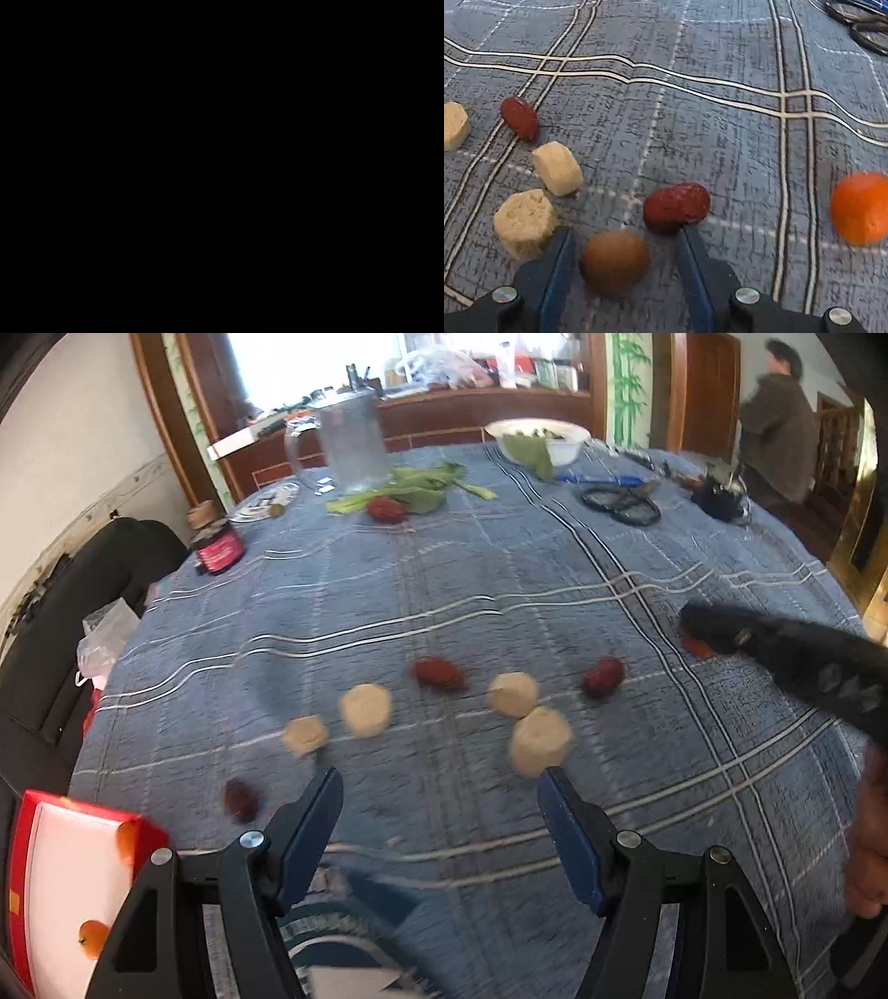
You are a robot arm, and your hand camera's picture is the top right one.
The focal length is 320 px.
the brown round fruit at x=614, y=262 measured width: 2.4 cm
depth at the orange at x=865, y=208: 10.1 cm
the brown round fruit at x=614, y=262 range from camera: 10.6 cm
